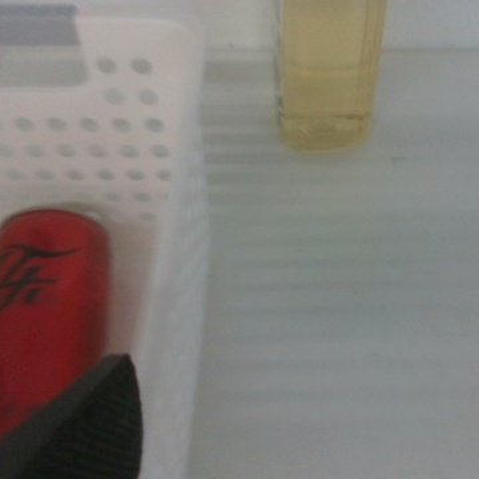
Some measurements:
Q1. What up/down adjustment of the end effector, in its own frame, centers it on the holey white basket @ <40, 93>? Answer in a sentence.
A1. Viewed through the wrist-mounted camera, the holey white basket @ <40, 93> is displaced vertically from the gripper's boresight by 1.4 inches up.

Q2. If the end effector wanted to touch the bottle @ <330, 28>, how should it shift along each of its own axes? Answer in a sentence.
A2. For the jaws to reach the bottle @ <330, 28>, they need to travel 0.4 inches to the right, 2.4 inches up and 10.4 inches forward.

Q3. After a 20 inches push forward along its pointing axis, is the end effector still shy of the holey white basket @ <40, 93>?
A3. no

